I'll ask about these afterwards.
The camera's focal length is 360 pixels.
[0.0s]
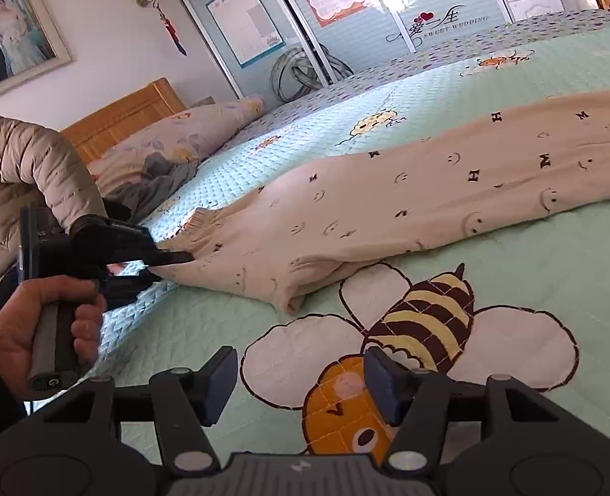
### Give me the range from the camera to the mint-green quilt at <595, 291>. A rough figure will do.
113mm

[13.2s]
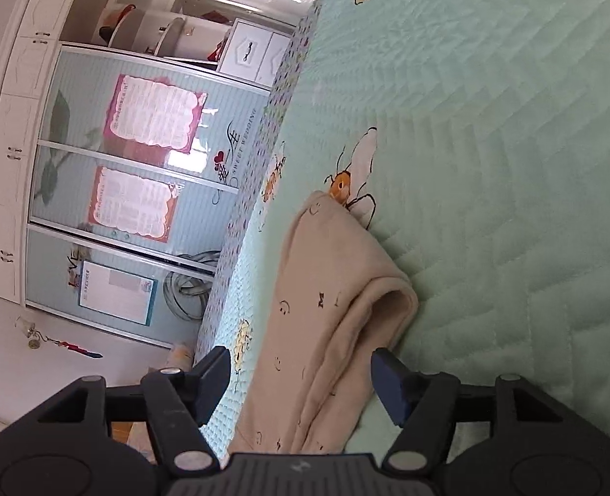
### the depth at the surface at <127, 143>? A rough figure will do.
2160mm

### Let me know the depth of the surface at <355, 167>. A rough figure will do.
261mm

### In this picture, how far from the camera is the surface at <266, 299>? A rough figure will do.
428mm

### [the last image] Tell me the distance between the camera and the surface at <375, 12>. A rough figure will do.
308mm

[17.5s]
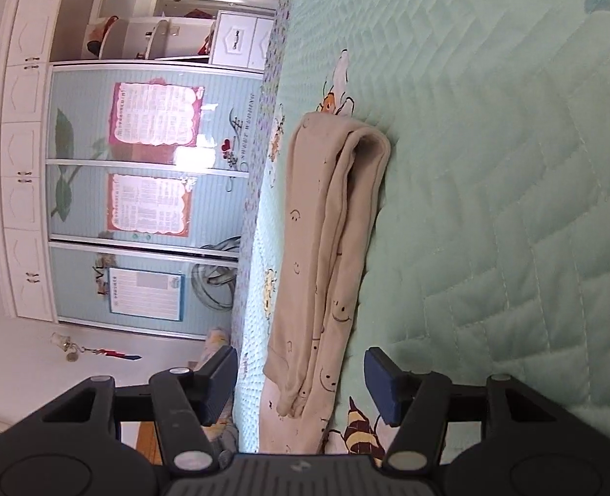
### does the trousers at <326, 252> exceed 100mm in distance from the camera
Yes

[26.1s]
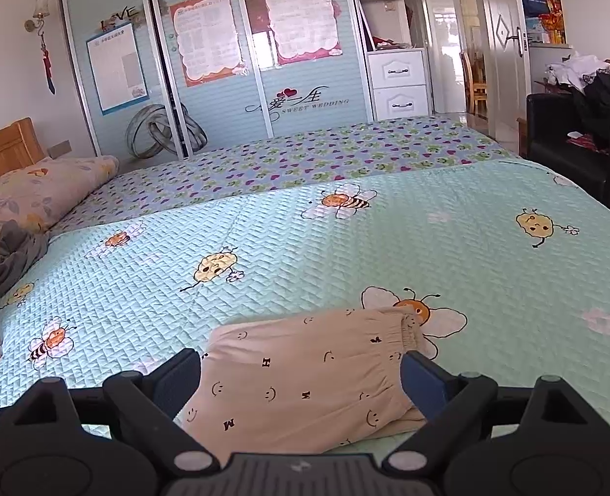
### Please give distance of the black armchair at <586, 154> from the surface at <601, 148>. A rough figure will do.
97mm

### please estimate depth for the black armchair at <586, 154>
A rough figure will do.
1148mm

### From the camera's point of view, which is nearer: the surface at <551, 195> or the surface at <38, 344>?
The surface at <38, 344>

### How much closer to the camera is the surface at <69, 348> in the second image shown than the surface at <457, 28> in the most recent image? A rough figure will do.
1663mm

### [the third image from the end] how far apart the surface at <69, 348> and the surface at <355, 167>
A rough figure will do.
2758mm

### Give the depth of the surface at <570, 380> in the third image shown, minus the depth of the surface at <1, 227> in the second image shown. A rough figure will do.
-2051mm

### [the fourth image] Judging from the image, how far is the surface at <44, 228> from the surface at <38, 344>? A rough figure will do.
860mm

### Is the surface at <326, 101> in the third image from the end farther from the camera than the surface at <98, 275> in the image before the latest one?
No

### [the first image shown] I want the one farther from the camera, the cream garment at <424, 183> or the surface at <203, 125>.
The surface at <203, 125>

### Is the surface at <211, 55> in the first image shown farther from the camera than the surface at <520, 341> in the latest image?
Yes

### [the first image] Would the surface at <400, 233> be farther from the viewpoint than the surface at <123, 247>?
No

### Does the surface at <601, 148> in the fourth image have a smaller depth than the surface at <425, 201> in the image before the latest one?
No

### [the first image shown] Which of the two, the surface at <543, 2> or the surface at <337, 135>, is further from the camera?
The surface at <543, 2>

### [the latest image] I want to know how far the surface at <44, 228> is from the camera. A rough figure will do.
1151mm

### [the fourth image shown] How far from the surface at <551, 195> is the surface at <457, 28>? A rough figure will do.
4552mm

